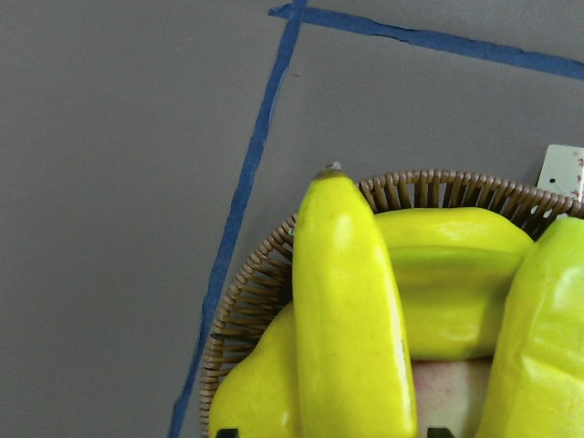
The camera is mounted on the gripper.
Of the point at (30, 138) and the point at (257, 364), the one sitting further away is the point at (30, 138).
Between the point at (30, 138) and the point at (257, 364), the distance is 228mm.
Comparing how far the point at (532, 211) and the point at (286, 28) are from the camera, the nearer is the point at (532, 211).
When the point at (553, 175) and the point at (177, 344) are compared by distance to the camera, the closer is the point at (553, 175).
